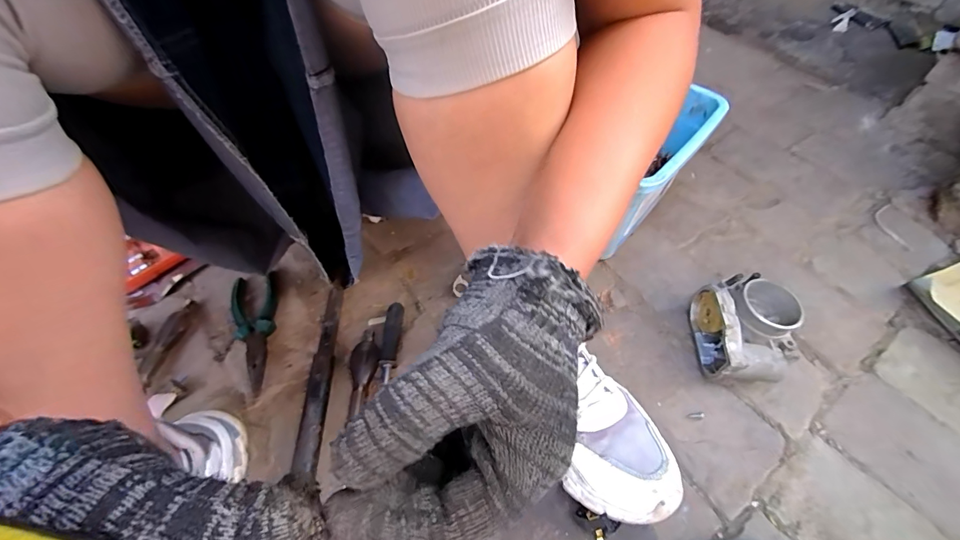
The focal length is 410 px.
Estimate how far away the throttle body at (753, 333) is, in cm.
48.2
